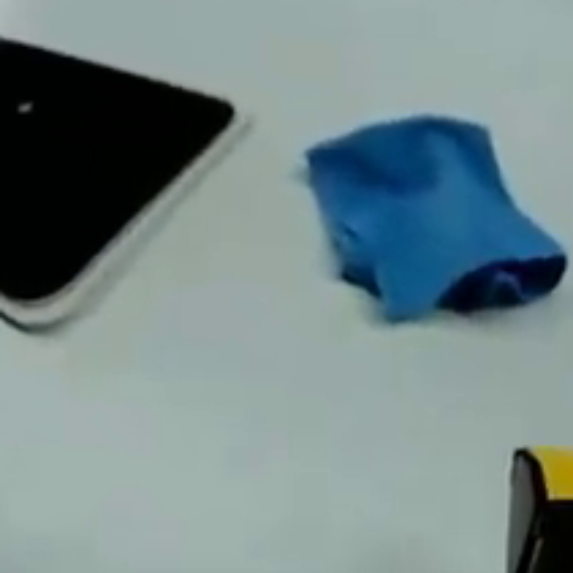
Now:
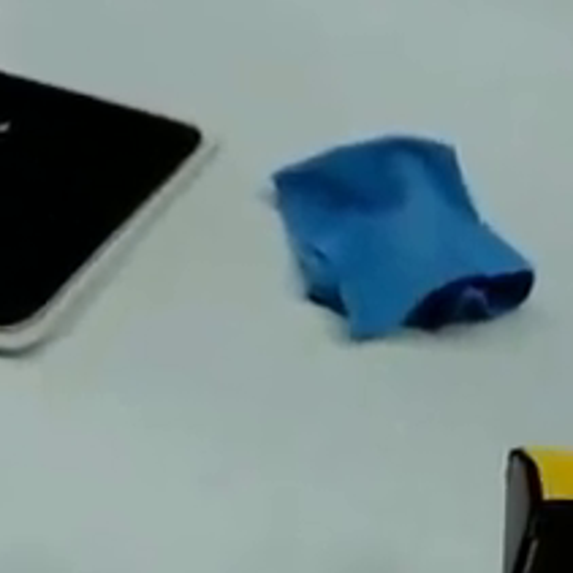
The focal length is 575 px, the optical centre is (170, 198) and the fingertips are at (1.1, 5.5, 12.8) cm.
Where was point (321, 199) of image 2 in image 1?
[353, 177]
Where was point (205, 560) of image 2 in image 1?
[228, 543]
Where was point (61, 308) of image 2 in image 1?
[88, 283]
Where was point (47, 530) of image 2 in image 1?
[70, 511]
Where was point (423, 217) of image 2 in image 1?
[455, 199]
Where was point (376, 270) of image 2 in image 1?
[408, 251]
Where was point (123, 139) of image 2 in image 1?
[155, 114]
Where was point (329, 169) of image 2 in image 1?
[362, 147]
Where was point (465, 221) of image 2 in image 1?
[498, 204]
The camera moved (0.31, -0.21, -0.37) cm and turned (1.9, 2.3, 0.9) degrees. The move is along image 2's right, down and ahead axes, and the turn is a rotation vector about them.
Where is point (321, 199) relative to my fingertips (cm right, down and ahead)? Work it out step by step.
In image 1: (353, 177)
Lens distortion: small
Corrected for the turn = (353, 177) rotated by (-1.9, -2.3, -0.9) degrees = (328, 194)
Disparity in x = 328 - 321 = 7 px, too small to triangulate
Depth by eye ≈ 24.9 cm
Right of the camera ≈ 6.7 cm
Down from the camera ≈ 0.1 cm
From the fingertips = (right, down, depth) - fingertips = (6.7, 0.1, 24.9) - (1.1, 5.5, 12.8) = (5.6, -5.4, 12.1) cm
Between the fingers? no
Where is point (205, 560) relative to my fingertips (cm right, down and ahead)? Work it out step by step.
In image 1: (228, 543)
Lens distortion: too large to triangulate
Depth by eye ≈ 14.2 cm
Right of the camera ≈ 1.0 cm
Down from the camera ≈ 10.5 cm
From the fingertips = (right, down, depth) - fingertips = (1.0, 10.5, 14.2) - (1.1, 5.5, 12.8) = (-0.1, 5.0, 1.4) cm
Between the fingers? no
